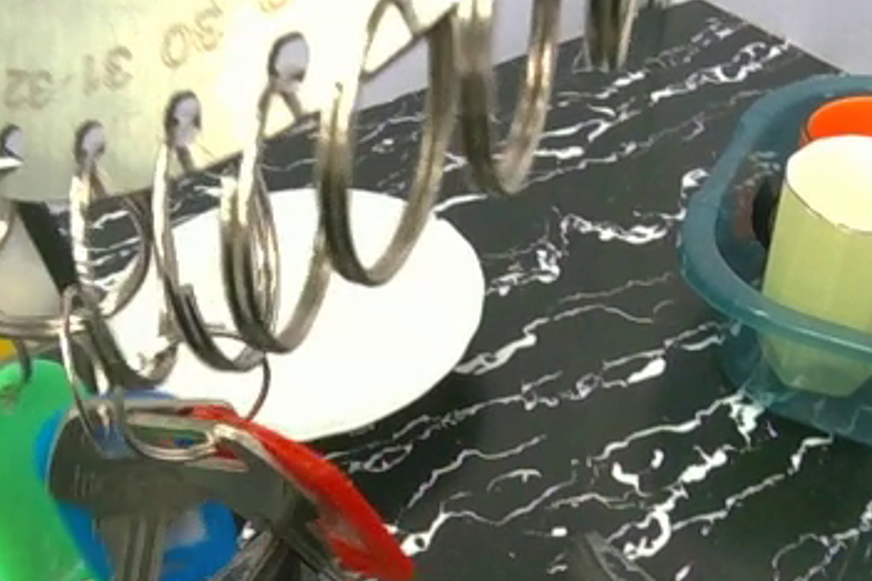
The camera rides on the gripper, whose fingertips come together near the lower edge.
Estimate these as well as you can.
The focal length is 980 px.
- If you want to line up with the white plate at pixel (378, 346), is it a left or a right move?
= left
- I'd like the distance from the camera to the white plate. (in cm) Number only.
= 52.8
